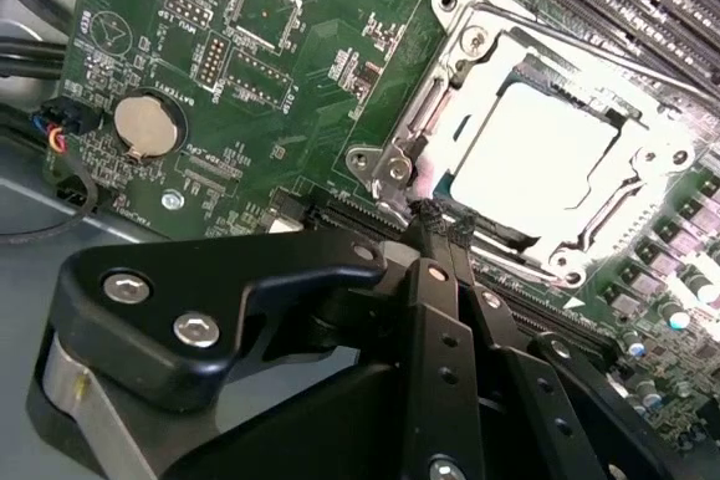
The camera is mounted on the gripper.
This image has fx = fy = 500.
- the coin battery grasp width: 0.9 inches
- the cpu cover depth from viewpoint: 6.2 inches
